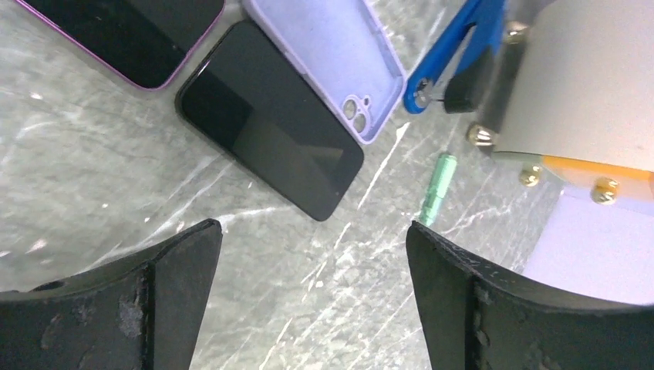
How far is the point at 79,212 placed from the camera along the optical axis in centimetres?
16.9

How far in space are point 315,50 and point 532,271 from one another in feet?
2.581

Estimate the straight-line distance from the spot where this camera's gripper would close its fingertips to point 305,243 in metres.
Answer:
0.133

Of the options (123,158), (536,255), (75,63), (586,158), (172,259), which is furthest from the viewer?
(536,255)

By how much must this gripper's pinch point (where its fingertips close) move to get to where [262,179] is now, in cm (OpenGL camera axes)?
(-3.8, 2.3, -8.1)

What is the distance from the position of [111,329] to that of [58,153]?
125 millimetres

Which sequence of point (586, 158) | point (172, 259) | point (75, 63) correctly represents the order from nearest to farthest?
point (172, 259), point (75, 63), point (586, 158)

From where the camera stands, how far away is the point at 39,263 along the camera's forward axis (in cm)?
16.4

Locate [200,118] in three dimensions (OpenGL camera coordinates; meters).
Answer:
(-0.072, 0.039, -0.191)

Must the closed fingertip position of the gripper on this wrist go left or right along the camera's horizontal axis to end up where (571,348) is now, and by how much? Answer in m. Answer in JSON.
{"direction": "right", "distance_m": 0.046}

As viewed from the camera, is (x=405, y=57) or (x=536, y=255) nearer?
(x=405, y=57)

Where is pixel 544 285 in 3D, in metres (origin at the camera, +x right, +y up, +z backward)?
(0.054, -0.025, -0.082)

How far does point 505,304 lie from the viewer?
0.067m

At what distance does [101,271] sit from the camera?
0.288 ft

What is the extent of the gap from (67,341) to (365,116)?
250mm

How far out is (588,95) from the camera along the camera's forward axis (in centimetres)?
29.8

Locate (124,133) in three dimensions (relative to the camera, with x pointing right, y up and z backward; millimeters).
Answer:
(-106, 28, -173)

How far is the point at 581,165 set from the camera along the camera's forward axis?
29.8 centimetres

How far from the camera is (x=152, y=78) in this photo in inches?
6.49

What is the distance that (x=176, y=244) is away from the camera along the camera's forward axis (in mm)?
109

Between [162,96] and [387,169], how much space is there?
0.209 metres

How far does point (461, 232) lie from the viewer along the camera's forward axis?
472mm

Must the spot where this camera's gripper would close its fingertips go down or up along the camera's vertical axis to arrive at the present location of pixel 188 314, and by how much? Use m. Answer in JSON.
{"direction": "down", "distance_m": 0.027}

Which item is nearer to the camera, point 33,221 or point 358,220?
point 33,221

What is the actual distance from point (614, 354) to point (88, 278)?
106 millimetres

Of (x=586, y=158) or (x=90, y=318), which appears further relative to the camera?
(x=586, y=158)

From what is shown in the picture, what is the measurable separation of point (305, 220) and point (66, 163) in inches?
6.36
